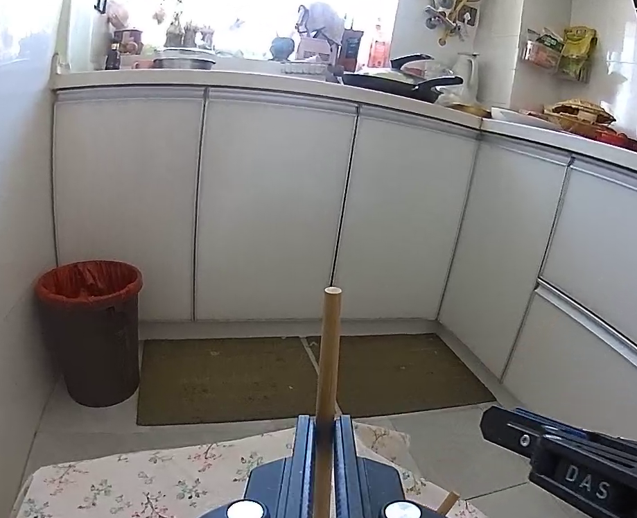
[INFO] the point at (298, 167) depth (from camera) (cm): 113.0
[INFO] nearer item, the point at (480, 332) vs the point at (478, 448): point at (478, 448)
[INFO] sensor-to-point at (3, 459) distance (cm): 57.8
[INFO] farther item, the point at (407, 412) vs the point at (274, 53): point at (274, 53)
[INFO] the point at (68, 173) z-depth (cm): 96.0
